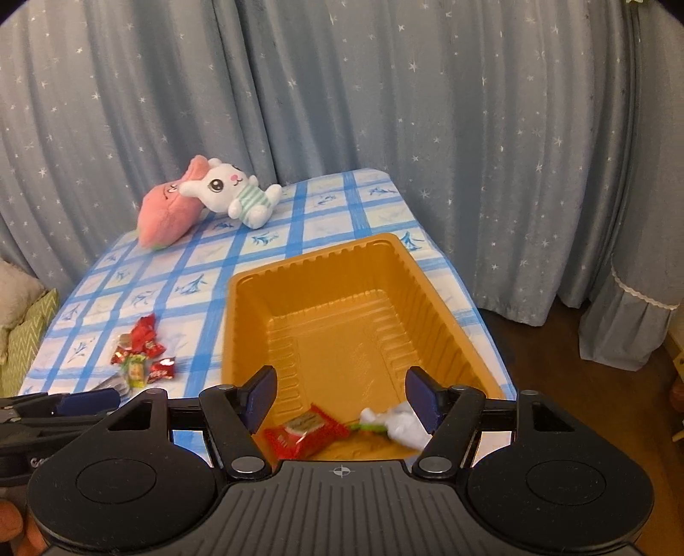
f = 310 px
What's the range from the camera to the point at (502, 90)?
68.9 centimetres or so.
Which is farther away in this picture, the point at (155, 421) or the point at (437, 71)?
The point at (437, 71) lies farther out.
How distant is the point at (333, 474) from the point at (502, 90)?
I'd say 100.1 centimetres.
